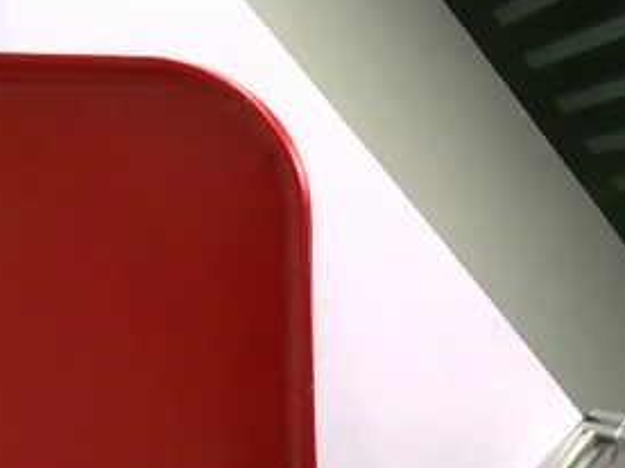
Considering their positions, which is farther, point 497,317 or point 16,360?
point 497,317

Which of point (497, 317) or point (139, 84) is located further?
point (497, 317)

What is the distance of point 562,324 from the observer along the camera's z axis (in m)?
2.73

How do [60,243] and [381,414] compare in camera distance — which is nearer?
[60,243]

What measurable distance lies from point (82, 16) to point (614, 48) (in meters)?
2.00

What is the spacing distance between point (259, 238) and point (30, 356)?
0.04 meters

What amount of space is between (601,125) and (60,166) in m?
2.75

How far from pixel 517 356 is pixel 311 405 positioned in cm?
83.1

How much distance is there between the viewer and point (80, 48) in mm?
780

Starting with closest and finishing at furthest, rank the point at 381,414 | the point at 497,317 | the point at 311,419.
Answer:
the point at 311,419
the point at 381,414
the point at 497,317

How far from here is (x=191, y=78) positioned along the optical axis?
0.14 meters

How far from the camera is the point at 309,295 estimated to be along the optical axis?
0.462ft

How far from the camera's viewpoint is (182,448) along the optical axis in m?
0.15

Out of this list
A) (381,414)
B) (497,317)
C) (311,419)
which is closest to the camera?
(311,419)

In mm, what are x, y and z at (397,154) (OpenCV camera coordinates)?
(244, -218, 2557)

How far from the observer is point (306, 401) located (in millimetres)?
142

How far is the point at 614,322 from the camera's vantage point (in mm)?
2821

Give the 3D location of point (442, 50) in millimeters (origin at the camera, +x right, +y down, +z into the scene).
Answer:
(386, -529, 2672)

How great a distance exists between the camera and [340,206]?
866 millimetres

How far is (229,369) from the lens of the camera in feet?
0.48

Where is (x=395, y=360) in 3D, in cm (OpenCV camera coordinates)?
(8.3, 12.7, 87.3)

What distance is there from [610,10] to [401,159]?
0.68 metres

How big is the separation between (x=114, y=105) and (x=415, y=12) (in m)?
2.60
